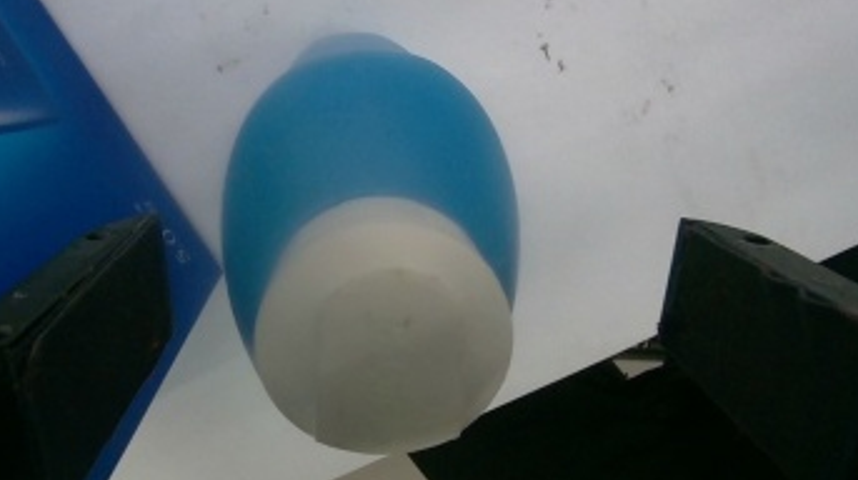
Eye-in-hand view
object width the white cap	3 cm.
the white cap camera depth	6 cm.
viewer distance to the blue bottle	7 cm.
